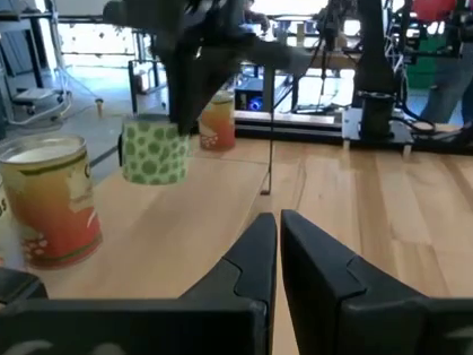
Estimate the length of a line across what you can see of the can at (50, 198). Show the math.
Actual size ≈ 11.1 cm
Endpoints: (38, 136), (64, 266)
Apparent size = √((64 − 38)² + (266 − 136)²) = 133 px
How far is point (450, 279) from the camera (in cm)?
35.8
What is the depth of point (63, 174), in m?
0.28
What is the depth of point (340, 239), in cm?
41.9
